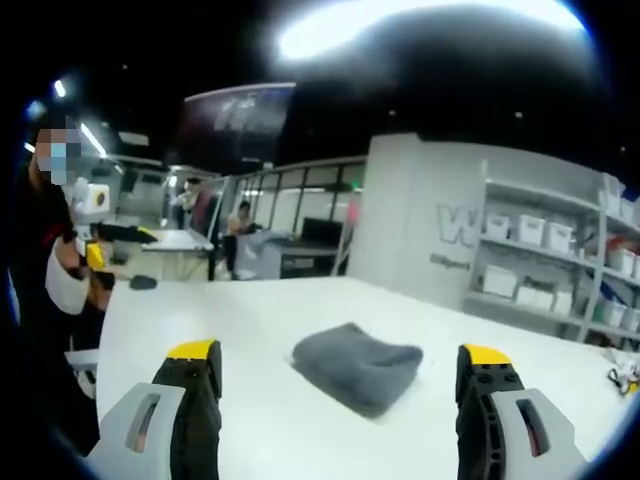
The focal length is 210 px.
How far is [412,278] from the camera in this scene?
8.666ft

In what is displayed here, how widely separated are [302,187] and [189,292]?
4447 millimetres

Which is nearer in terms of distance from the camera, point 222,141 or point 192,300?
point 192,300

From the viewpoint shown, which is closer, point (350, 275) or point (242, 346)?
point (242, 346)

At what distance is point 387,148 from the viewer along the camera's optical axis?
2.74 meters

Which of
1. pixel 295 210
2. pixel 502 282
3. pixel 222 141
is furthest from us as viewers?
pixel 295 210

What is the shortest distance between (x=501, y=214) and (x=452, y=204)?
67.3cm

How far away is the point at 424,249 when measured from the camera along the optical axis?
8.430ft

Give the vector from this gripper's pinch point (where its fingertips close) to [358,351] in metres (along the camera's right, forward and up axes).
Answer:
(0.034, 0.222, -0.129)

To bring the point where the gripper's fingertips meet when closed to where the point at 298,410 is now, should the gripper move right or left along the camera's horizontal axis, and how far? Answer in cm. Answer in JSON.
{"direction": "left", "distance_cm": 6.2}

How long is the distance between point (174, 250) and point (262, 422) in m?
0.58

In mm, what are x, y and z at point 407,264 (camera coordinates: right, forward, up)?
(980, 2696, -204)

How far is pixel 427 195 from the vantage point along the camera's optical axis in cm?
256.6

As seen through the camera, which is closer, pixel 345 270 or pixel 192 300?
pixel 192 300

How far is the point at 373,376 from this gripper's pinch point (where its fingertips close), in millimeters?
215

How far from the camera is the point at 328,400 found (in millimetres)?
272

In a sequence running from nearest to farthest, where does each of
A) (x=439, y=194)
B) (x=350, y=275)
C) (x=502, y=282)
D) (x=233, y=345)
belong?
(x=233, y=345)
(x=502, y=282)
(x=439, y=194)
(x=350, y=275)

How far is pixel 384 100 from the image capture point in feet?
7.35

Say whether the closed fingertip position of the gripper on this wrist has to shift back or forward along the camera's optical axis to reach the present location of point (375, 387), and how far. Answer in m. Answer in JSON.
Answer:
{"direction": "forward", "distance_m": 0.134}

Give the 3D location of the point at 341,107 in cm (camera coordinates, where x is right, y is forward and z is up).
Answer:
(11.8, 265.4, 210.9)

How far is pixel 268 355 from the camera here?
1.189 feet

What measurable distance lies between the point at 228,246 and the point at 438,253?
2.95 meters

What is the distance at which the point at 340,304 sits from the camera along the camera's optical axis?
2.493 feet

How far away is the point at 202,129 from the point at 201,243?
1.537 ft

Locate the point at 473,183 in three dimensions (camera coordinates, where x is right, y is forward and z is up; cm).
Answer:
(177.7, 218.1, 83.4)

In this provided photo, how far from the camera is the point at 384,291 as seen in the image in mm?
1081

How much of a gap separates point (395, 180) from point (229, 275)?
2.73 meters
